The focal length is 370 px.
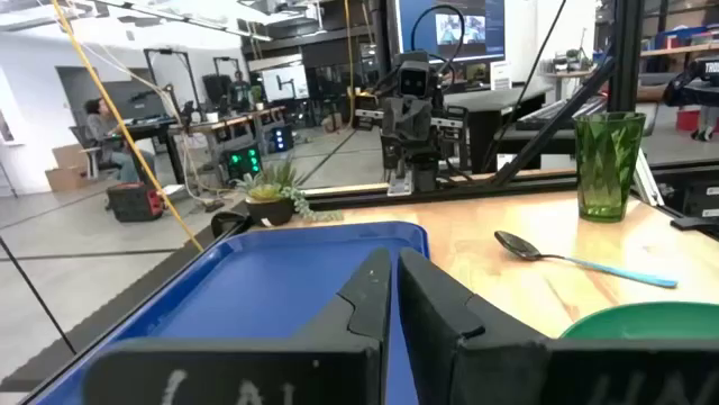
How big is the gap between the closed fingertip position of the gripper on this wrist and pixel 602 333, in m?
0.29

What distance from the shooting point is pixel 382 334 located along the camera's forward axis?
2.42 inches

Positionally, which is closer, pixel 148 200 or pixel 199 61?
pixel 148 200

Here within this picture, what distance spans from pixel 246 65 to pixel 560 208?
5.49 meters

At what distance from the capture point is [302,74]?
5.28 m

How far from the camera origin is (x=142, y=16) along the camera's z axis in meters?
4.64

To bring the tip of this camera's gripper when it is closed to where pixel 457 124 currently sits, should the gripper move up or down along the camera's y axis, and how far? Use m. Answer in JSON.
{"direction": "up", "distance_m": 0.154}

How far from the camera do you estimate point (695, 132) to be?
3923 millimetres

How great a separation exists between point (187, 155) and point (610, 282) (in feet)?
15.38

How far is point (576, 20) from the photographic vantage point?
3.97m

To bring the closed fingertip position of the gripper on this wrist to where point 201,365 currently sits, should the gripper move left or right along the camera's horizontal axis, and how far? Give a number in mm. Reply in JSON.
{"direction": "left", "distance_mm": 26}

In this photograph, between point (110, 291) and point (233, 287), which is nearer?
point (233, 287)

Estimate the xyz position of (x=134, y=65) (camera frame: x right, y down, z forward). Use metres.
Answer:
(-2.967, -1.814, 4.679)

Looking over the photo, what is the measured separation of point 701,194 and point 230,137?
518.6 centimetres

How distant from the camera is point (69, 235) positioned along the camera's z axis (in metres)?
3.60

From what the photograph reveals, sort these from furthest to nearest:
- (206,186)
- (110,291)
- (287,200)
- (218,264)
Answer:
(206,186)
(110,291)
(287,200)
(218,264)

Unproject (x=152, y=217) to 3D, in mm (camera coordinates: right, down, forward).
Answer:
(-2162, 123, 3715)

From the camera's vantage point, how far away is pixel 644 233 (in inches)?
19.72

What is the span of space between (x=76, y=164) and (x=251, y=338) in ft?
20.75

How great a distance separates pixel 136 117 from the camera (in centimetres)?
420.3

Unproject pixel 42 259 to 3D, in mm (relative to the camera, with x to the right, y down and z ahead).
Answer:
(-2762, 461, 3100)

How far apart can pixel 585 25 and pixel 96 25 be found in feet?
18.80

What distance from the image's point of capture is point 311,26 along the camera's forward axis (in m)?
5.12

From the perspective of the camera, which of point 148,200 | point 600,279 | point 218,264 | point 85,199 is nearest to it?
point 600,279

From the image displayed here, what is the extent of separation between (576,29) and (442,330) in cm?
498.8

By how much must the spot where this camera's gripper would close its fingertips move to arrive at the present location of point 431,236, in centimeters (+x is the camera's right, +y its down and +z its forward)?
(10.1, 3.1, 47.5)

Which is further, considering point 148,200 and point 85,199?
point 85,199
